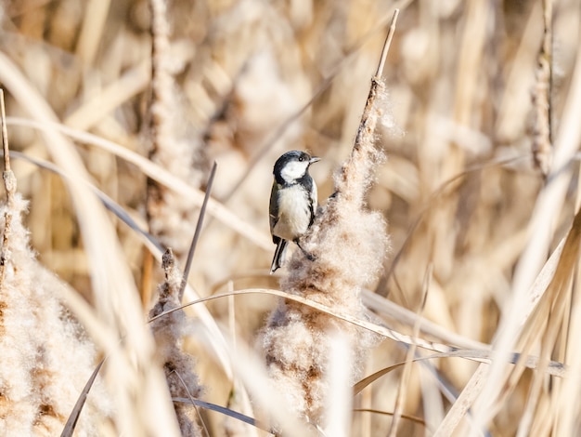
<question>The dry grass blade at (378, 330) or the small bird at (291, 203): which one is nearer the camera? Tell me briefly.</question>
<answer>The dry grass blade is closest.</answer>
<question>Say whether the dry reed stalk at (330, 276) is located less than 200 centimeters from the camera that shot this. (yes/no)</question>
<answer>yes</answer>
<question>Kindly provide the distance between pixel (29, 99) and the small bird at (291, 203). A rough figure will do. Tell me briefly.</question>
<answer>They're about 35 centimeters apart.</answer>
<question>Depth order question: does pixel (343, 253) come after pixel (29, 99) going away from the camera? (yes/no)</question>
<answer>no</answer>
<question>Give the 3D distance separating pixel (343, 253) and the thin twig at (197, 231). A rough figure will do. Tell me briefly.</question>
<answer>It comes to 17 centimeters.</answer>
